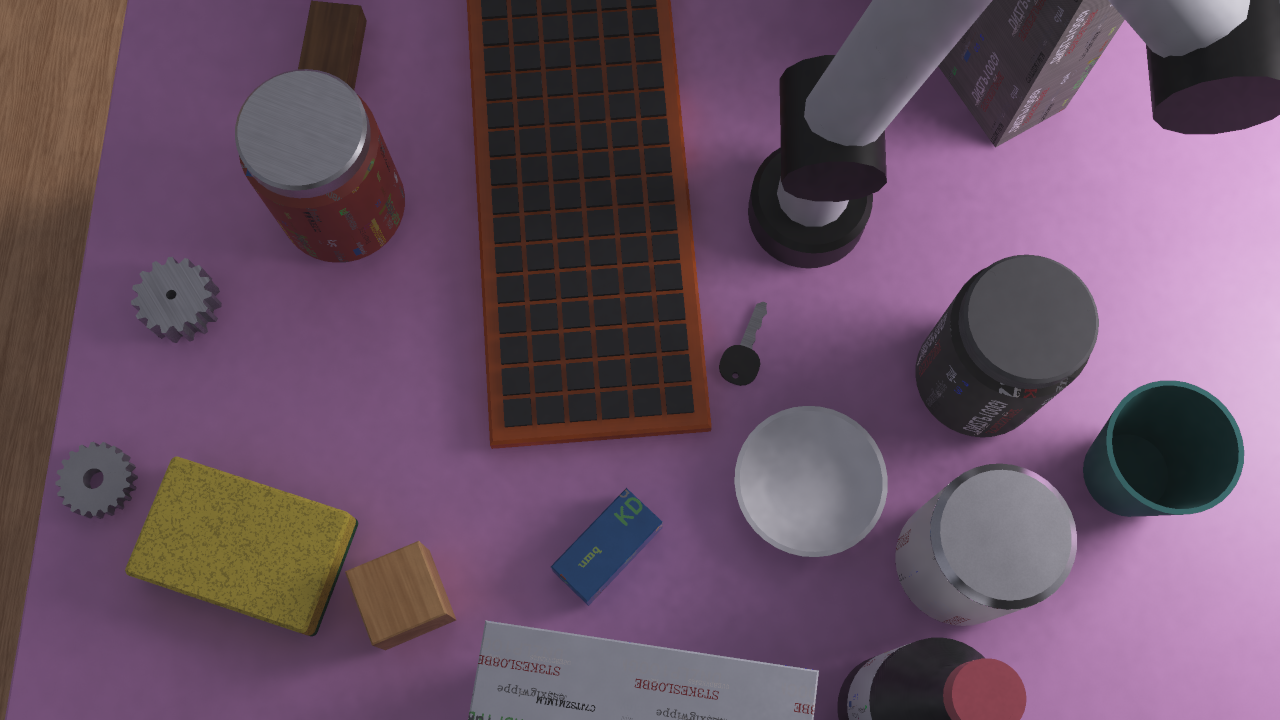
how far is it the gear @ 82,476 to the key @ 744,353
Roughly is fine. about 16 inches
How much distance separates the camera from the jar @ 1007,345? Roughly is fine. about 28 inches
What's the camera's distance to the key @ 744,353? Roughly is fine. about 33 inches
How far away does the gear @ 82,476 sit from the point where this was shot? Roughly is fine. about 32 inches
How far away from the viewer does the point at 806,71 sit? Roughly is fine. about 29 inches
